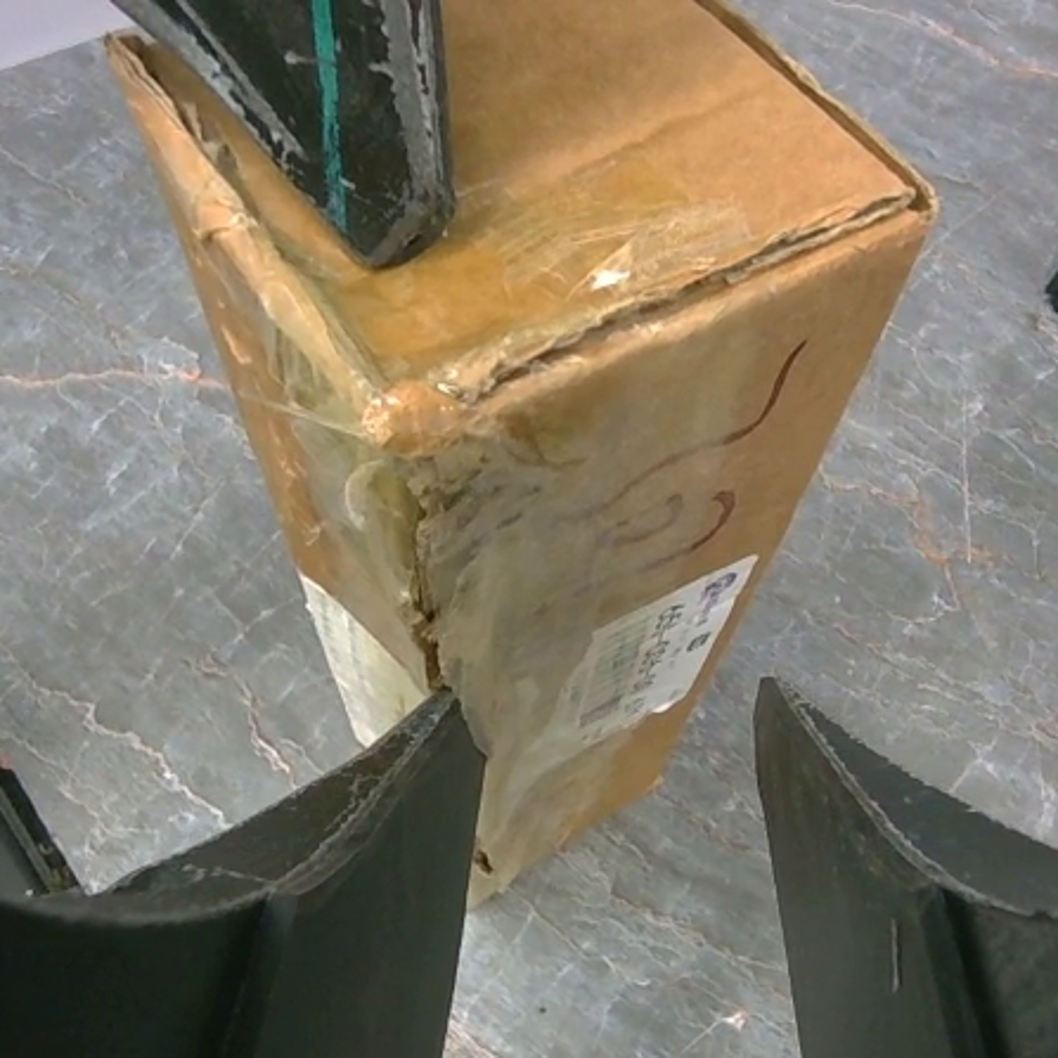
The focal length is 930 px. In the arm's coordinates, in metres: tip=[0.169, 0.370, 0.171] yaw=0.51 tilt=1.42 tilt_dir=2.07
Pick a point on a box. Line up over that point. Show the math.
Box: at (538, 439)
Going straight down, the gripper lands at: (588, 909)
Offset right in the picture: about -0.013 m
Offset up in the picture: about 0.000 m
Picture right, in the arm's axes = (cos(yaw), sin(yaw)) = (cos(0.51), sin(0.51)) = (0.873, 0.488)
Picture up, in the arm's axes = (-sin(yaw), cos(yaw)) = (-0.488, 0.873)
Move = offset right * picture right + offset up * picture up = -0.013 * (0.873, 0.488) + 0.000 * (-0.488, 0.873) = (-0.011, -0.006) m
Target = tip + move = (0.169, 0.370) + (-0.011, -0.006) = (0.158, 0.364) m
Distance to move = sqrt((-0.011)^2 + (-0.006)^2) = 0.013 m
Lined up already (within 0.02 m)? 0.013 < 0.02, so yes
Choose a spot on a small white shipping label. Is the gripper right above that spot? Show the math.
Small white shipping label: at (644, 661)
Going straight down, the gripper lands at: (588, 909)
Offset right in the picture: about 0.006 m
Offset up in the picture: about 0.021 m
Picture right, in the arm's axes = (cos(yaw), sin(yaw)) = (cos(0.51), sin(0.51)) = (0.873, 0.488)
Picture up, in the arm's axes = (-sin(yaw), cos(yaw)) = (-0.488, 0.873)
Move = offset right * picture right + offset up * picture up = 0.006 * (0.873, 0.488) + 0.021 * (-0.488, 0.873) = (-0.005, 0.021) m
Target = tip + move = (0.169, 0.370) + (-0.005, 0.021) = (0.164, 0.391) m
Distance to move = sqrt((-0.005)^2 + 0.021^2) = 0.022 m
Lined up (within 0.02 m)? 0.022 >= 0.02, so no
